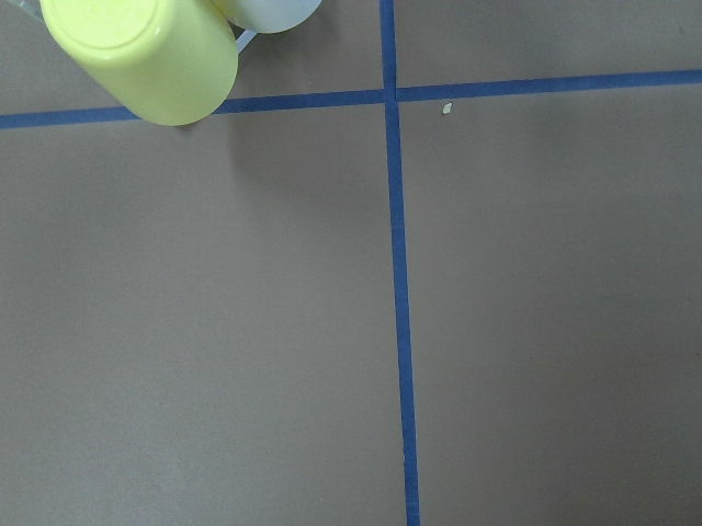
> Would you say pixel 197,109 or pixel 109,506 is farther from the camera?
Pixel 109,506.
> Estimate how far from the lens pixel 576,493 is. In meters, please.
0.379 m.
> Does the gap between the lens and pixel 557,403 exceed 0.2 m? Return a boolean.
True
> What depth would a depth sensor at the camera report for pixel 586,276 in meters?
0.368 m.
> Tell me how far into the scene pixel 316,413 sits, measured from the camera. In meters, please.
0.379 m.
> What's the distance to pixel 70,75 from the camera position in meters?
0.365 m.
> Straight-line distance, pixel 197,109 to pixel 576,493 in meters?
0.372 m.
